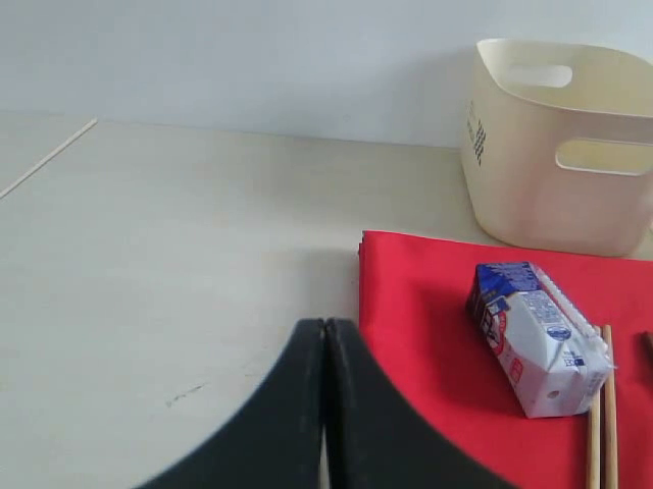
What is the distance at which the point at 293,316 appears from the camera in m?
0.396

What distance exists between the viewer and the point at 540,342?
0.311 m

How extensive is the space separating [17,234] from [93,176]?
0.118 meters

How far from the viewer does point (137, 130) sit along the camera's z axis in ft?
2.225

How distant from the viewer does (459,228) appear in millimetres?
515

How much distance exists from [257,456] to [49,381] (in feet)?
1.080

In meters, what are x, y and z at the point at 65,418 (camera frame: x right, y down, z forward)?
(-0.159, 0.121, 0.313)

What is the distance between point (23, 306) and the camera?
392 millimetres

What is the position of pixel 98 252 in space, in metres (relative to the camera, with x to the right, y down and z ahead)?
(-0.202, 0.027, 0.453)

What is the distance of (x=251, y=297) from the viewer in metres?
0.412

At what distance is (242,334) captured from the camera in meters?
0.377

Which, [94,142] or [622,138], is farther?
[94,142]

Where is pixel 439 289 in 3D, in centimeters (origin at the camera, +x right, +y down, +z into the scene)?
(9.3, 5.5, 40.9)

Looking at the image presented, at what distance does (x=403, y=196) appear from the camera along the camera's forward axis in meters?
0.566

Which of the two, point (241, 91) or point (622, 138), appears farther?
point (241, 91)

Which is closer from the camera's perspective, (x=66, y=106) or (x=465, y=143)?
(x=465, y=143)

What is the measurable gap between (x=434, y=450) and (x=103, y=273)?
413 mm

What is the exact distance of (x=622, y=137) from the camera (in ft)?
1.293

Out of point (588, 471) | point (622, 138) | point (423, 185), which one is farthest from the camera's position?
point (423, 185)

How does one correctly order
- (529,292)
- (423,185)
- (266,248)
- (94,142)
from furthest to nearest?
(94,142) > (423,185) > (266,248) > (529,292)

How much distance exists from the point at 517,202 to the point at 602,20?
0.283 meters

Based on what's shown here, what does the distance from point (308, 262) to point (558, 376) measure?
0.741 feet

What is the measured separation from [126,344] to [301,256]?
0.167 metres
